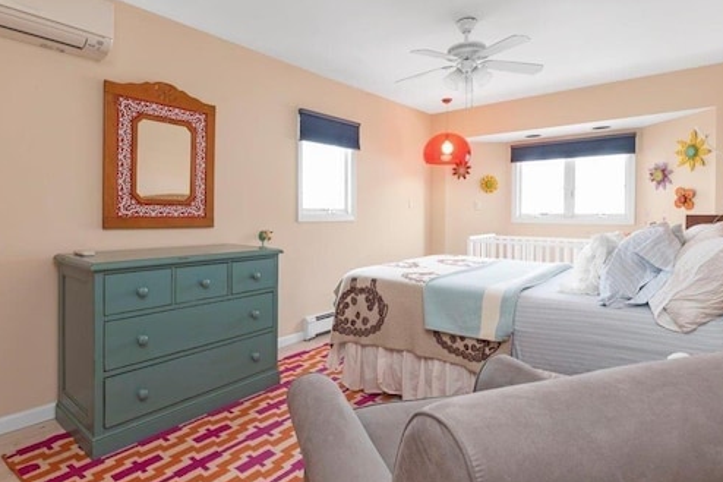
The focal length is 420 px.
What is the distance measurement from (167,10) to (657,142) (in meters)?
4.70

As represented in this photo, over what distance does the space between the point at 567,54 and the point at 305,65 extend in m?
2.17

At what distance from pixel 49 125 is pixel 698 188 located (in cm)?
523

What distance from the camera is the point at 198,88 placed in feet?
9.56

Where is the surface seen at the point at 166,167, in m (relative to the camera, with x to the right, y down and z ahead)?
(-1.30, -0.49, 2.74)

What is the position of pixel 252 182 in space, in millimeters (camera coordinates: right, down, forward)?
(-875, -475, 3332)

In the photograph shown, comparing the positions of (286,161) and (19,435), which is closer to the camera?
(19,435)

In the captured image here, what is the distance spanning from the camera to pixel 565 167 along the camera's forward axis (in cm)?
509

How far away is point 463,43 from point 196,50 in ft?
6.11

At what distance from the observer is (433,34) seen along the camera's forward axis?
2.98 metres

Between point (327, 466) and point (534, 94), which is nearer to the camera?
point (327, 466)

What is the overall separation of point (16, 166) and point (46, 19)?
2.50ft

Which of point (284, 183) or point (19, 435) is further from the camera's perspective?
point (284, 183)

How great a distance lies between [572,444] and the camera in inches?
19.9

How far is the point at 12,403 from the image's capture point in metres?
2.21

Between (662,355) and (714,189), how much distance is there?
2.86 meters

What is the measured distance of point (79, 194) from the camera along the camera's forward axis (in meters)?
2.38

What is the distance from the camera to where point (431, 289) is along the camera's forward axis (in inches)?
98.9

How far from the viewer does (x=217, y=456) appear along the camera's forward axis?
2.05m

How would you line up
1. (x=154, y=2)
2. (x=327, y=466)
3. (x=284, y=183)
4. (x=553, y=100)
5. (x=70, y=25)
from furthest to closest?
(x=553, y=100)
(x=284, y=183)
(x=154, y=2)
(x=70, y=25)
(x=327, y=466)

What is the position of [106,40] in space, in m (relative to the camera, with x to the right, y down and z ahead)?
(-1.42, -1.12, 2.24)

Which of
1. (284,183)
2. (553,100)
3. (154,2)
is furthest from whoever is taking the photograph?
(553,100)

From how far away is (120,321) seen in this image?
206 cm
